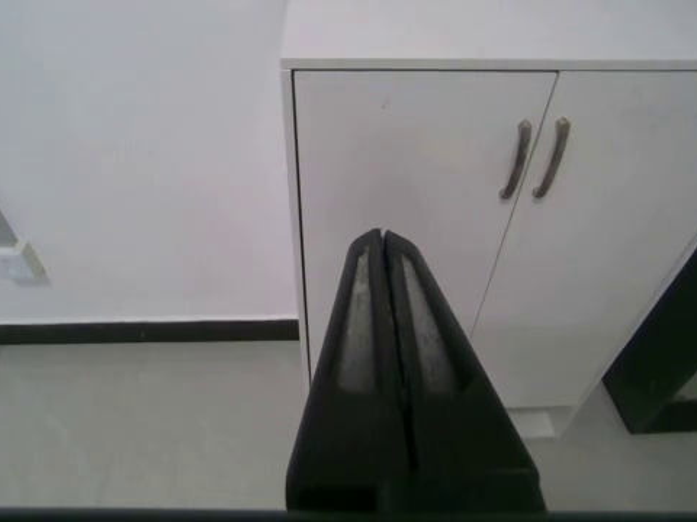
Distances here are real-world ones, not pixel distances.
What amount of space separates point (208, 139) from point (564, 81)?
59.6 cm

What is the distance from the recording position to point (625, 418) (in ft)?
3.656

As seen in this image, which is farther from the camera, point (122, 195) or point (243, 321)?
point (243, 321)

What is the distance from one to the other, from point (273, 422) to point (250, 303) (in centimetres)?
28.6

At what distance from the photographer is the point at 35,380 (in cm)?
114.4

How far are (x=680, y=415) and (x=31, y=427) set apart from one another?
1474mm

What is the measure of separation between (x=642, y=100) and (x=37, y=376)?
4.399 feet

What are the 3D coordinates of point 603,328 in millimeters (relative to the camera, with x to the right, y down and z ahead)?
(429, 114, 802)

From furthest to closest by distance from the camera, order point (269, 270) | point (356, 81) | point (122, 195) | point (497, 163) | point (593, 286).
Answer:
point (269, 270) → point (122, 195) → point (593, 286) → point (497, 163) → point (356, 81)

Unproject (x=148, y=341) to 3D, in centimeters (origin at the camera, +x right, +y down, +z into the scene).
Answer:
(-51.5, 20.7, 121.4)

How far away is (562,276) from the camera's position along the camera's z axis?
70.4 centimetres

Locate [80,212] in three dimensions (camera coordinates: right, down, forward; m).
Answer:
(-0.540, -0.098, 0.949)

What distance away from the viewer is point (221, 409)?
43.65 inches

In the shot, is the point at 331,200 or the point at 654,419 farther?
the point at 654,419

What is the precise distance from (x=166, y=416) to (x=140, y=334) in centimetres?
23.1

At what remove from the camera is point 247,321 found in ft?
3.901

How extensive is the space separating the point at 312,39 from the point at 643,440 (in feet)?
3.808

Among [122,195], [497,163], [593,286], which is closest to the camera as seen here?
[497,163]

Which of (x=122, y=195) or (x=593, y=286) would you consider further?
(x=122, y=195)

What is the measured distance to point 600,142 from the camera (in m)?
0.551

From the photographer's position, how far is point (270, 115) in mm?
827

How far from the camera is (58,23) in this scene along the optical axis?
0.716 meters

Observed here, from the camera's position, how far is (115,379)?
115.1 cm
